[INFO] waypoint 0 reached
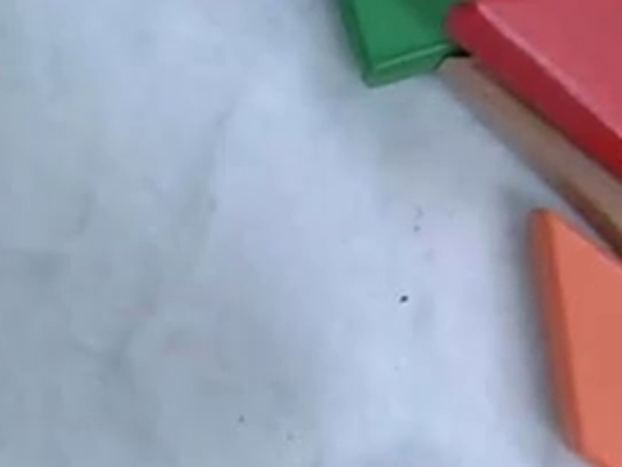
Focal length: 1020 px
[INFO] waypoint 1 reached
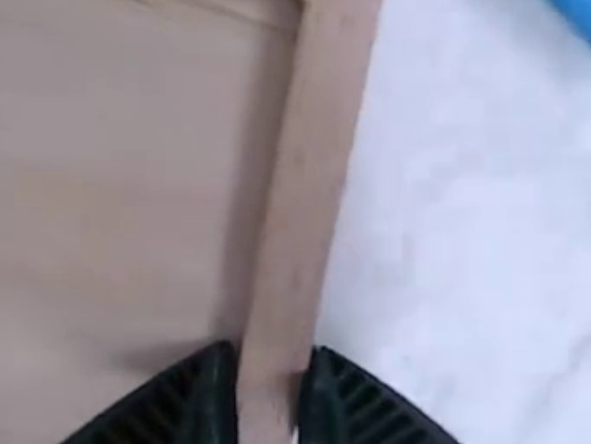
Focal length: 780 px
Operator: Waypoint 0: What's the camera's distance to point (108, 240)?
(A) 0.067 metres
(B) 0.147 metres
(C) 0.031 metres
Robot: (B) 0.147 metres
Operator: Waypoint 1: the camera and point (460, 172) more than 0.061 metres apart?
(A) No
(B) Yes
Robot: (B) Yes
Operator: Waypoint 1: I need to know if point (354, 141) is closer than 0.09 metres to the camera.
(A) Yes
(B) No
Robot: (B) No
